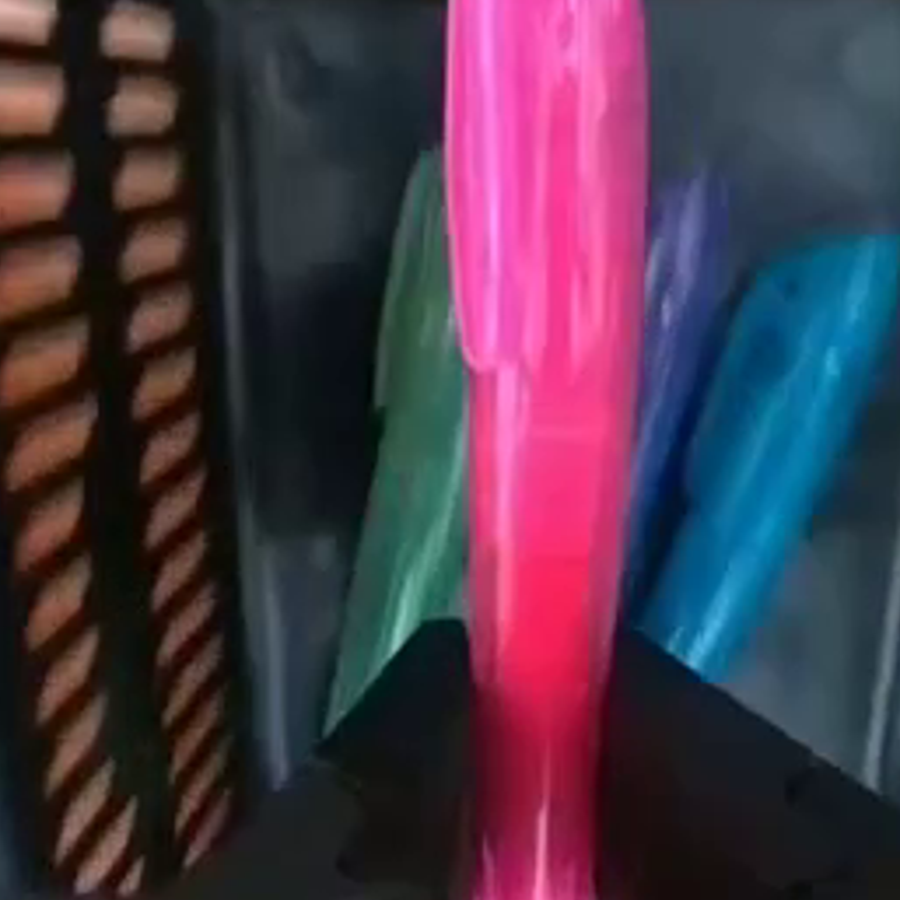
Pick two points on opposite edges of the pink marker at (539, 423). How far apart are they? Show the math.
True size ≈ 1.1 cm
Opposite edges: (474, 423), (632, 423)
Size in pixels = 632 − 474 = 158 px
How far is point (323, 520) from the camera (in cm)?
13.5
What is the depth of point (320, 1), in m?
0.12
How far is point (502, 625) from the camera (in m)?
0.08
